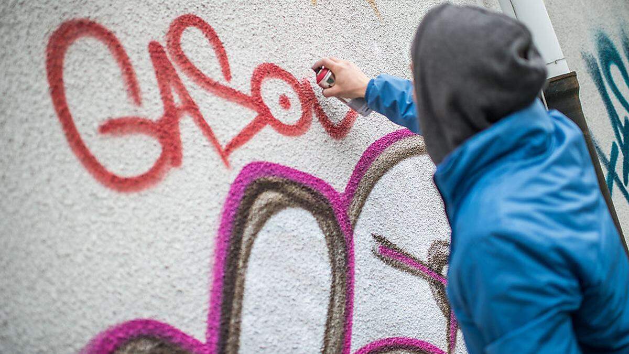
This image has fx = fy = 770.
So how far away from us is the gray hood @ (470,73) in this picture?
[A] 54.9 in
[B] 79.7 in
[A]
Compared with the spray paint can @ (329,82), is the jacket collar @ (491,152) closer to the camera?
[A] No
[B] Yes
[B]
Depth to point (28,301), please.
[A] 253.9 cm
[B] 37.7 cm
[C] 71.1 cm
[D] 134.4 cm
[D]
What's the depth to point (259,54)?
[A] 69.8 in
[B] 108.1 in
[A]
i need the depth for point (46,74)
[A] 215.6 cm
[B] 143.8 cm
[B]
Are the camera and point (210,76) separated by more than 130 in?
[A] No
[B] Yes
[A]
